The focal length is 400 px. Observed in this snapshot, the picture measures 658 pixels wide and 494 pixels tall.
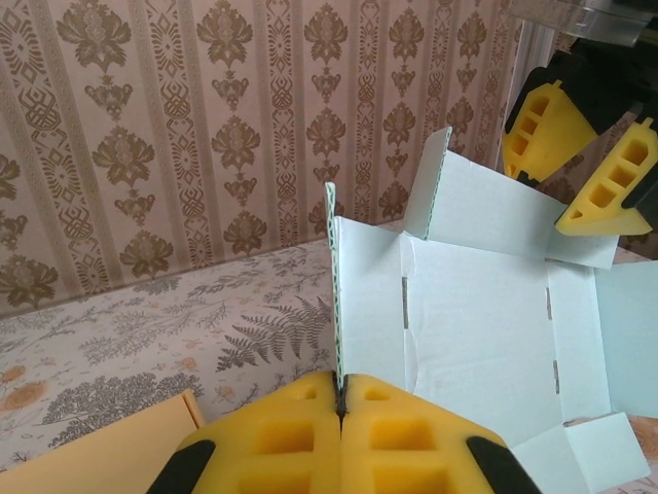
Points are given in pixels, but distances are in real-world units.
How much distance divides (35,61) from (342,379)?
500mm

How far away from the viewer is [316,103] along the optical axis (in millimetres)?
584

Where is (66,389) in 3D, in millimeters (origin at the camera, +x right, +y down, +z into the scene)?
(-247, 132, 368)

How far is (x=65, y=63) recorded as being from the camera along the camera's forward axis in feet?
1.387

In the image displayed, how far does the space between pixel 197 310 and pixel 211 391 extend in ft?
0.433

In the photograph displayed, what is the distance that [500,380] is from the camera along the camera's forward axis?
0.651 feet

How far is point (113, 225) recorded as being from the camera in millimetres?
514

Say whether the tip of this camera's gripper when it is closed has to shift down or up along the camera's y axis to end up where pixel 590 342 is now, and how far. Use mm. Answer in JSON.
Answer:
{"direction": "down", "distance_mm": 28}

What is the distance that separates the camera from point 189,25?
0.465 metres

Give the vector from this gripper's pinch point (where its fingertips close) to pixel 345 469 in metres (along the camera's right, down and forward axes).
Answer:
(0.000, -0.003, -0.038)

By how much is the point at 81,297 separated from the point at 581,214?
22.45 inches

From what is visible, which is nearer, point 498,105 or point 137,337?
point 137,337

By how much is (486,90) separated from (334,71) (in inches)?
13.01

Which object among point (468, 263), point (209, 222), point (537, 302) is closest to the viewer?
point (468, 263)

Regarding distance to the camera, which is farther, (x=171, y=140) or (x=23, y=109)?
(x=171, y=140)

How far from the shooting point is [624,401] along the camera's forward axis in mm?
254

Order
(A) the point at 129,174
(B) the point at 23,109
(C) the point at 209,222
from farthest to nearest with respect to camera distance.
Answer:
(C) the point at 209,222 → (A) the point at 129,174 → (B) the point at 23,109

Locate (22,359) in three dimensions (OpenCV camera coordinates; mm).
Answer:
(-314, 113, 401)

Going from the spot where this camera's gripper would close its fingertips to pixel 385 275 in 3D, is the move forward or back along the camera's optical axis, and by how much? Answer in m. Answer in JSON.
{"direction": "forward", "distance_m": 0.053}

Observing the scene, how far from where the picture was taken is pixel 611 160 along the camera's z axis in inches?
7.40

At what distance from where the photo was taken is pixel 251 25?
1.634 feet

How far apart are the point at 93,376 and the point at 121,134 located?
10.88 inches

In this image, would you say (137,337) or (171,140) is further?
(171,140)

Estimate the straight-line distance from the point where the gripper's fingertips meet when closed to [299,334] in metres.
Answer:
0.355

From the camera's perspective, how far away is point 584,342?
257 mm

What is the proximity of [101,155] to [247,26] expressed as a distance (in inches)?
9.41

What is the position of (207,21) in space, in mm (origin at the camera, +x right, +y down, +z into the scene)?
(-149, -269, 472)
